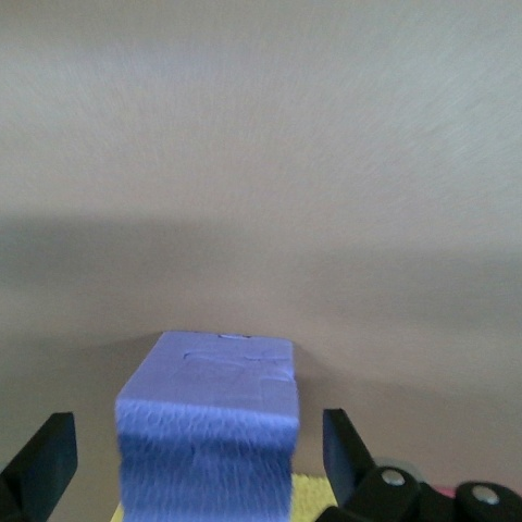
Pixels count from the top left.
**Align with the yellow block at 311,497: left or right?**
Right.

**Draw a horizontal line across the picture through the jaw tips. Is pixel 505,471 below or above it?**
Below.

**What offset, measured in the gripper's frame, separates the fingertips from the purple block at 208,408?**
Right: 0.004 m, up: 0.016 m, back: 0.027 m.

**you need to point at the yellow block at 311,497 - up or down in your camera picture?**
Down.

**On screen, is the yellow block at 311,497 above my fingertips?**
No.

